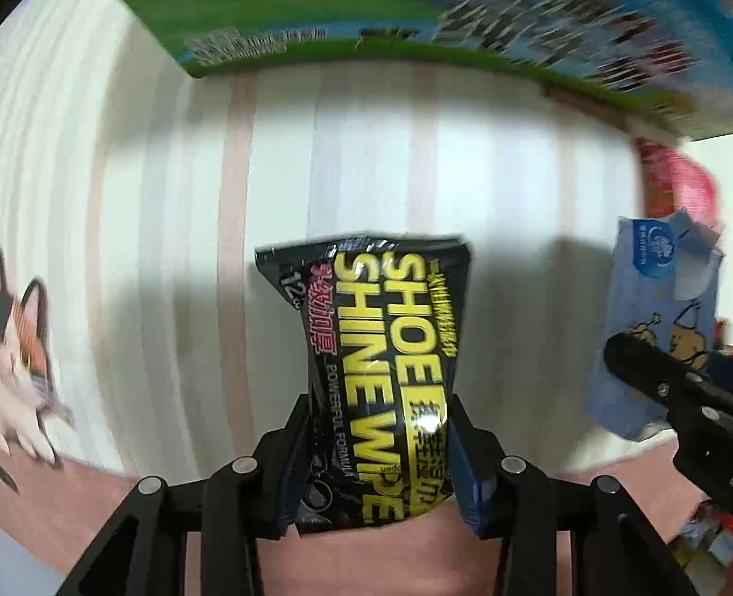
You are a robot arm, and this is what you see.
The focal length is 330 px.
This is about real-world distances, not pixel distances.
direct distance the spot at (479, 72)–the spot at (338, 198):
4 inches.
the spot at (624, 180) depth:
5 inches.
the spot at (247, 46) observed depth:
4 inches.
